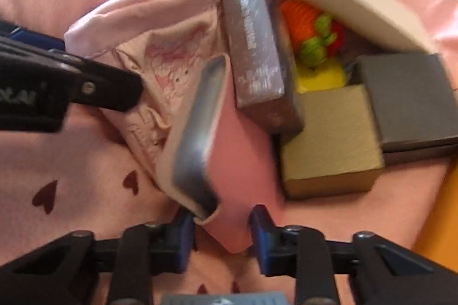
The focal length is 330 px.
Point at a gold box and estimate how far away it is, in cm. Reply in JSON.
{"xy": [331, 137], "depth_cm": 18.4}
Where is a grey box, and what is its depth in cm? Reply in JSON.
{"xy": [412, 101], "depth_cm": 19.2}
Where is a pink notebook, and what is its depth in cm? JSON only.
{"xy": [225, 127], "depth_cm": 14.0}
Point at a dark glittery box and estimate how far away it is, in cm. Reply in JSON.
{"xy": [256, 40], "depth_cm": 15.5}
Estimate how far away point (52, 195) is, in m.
0.116
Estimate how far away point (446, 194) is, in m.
0.173
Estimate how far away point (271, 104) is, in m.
0.151
